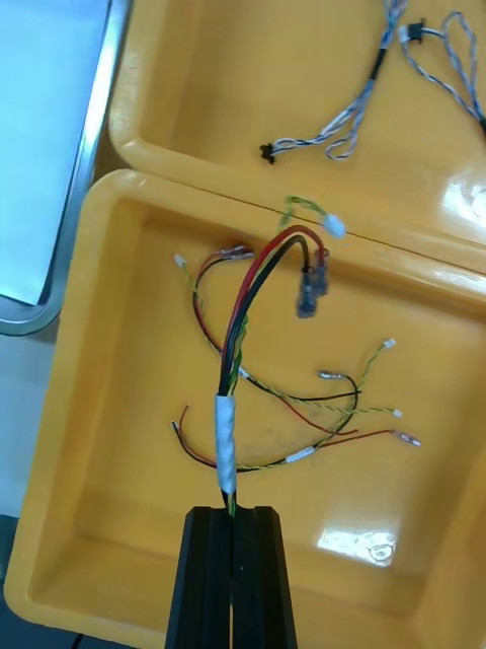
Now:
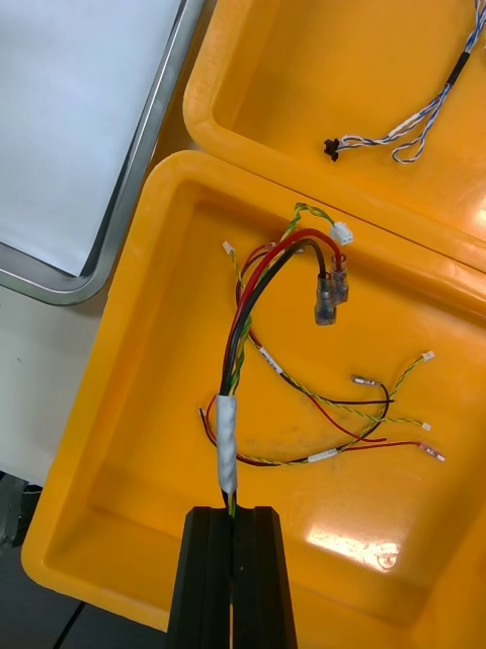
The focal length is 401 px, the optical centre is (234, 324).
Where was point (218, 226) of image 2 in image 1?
[167, 240]
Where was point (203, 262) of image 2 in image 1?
[157, 277]
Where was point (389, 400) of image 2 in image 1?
[357, 391]
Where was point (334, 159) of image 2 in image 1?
[271, 163]
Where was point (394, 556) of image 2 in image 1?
[385, 546]
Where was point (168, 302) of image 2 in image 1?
[128, 320]
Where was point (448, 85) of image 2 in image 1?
[371, 81]
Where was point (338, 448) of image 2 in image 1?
[315, 445]
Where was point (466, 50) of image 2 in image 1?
[382, 46]
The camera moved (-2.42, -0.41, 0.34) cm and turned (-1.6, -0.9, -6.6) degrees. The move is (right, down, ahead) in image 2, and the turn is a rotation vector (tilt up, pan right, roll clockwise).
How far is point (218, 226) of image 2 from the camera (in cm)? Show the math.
Match in image 1: (167, 240)
Lens distortion: small
Corrected for the turn = (167, 240) rotated by (1.6, 0.9, 6.6) degrees = (184, 222)
Shift in x = 184 - 218 = -34 px
Pixels from centre = 184 - 234 = -50 px
Depth = (focal length * move right - pixels from centre * move ahead) / shift = (401 * (-2.42) - (-50) * 0.34) / (-34) = (-970.42 - (-17)) / (-34) = -953.42 / (-34) = 28.0 cm
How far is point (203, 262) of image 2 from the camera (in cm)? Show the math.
Match in image 1: (157, 277)
Lens distortion: small
Corrected for the turn = (157, 277) rotated by (1.6, 0.9, 6.6) degrees = (170, 258)
Shift in x = 170 - 203 = -33 px
Pixels from centre = 170 - 234 = -64 px
Depth = (focal length * move right - pixels from centre * move ahead) / shift = (401 * (-2.42) - (-64) * 0.34) / (-33) = (-970.42 - (-21.76)) / (-33) = -948.66 / (-33) = 28.7 cm
